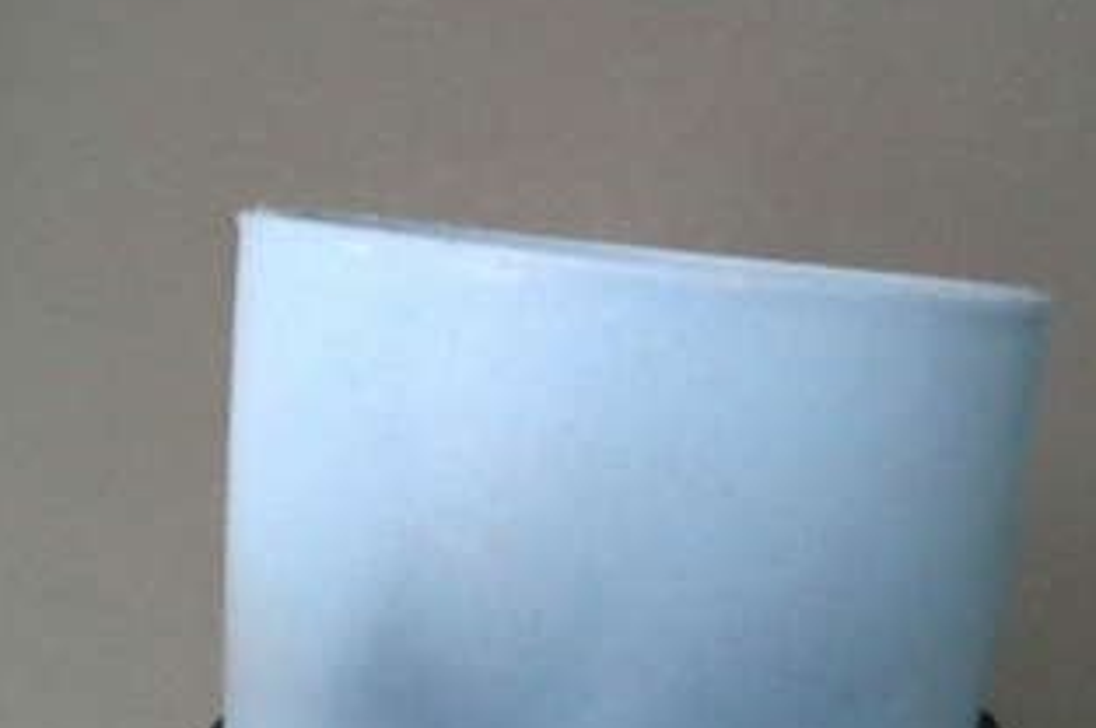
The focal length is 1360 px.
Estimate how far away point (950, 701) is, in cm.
11.0
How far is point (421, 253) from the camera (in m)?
0.094
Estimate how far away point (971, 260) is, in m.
0.383
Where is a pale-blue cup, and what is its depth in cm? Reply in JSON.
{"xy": [625, 544], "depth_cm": 9.4}
